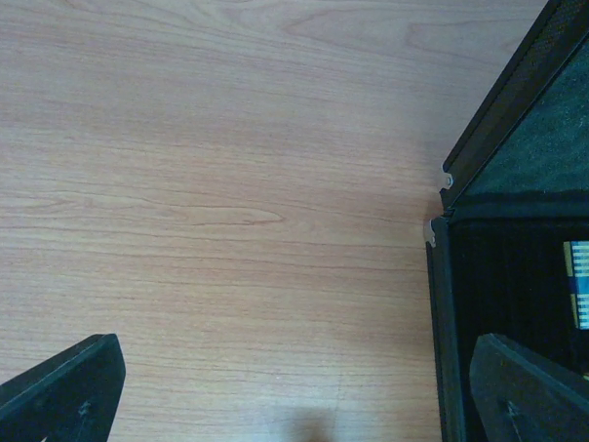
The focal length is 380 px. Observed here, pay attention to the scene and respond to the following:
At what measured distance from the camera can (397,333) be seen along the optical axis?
295 millimetres

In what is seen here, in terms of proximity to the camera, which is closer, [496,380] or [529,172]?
[496,380]

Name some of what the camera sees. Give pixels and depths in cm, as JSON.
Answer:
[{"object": "case", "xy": [533, 180], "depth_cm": 25.6}]

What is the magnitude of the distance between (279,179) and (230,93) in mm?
86

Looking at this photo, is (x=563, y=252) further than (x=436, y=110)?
No

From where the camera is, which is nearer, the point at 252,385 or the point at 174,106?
the point at 252,385

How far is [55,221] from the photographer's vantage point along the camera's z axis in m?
0.291

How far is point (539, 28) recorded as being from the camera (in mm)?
175

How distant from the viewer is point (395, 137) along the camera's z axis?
1.068ft

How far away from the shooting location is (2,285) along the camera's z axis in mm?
280

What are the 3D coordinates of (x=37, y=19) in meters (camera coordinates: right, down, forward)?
(-0.219, -0.172, 0.321)

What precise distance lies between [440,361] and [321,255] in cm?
11.8

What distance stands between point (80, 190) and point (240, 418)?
21.2cm

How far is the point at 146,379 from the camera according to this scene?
0.276 m

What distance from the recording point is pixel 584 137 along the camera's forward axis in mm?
220

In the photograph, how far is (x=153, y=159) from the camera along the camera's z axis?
0.306 m

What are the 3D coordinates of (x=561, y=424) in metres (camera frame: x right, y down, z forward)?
(0.045, 0.035, 0.064)

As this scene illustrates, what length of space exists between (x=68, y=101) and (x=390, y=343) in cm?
32.3
